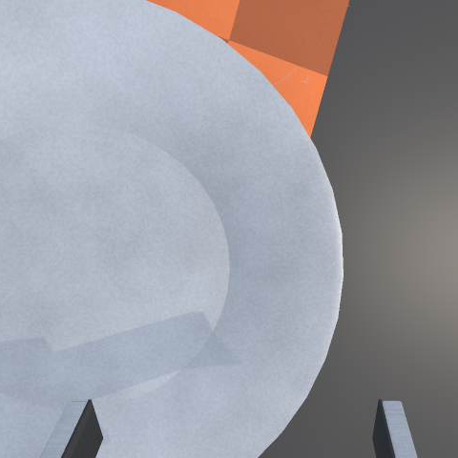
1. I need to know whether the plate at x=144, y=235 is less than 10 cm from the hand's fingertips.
yes
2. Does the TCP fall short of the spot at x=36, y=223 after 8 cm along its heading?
no
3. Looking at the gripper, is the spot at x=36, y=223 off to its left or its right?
left
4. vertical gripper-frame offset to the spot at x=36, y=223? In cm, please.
up by 2.9
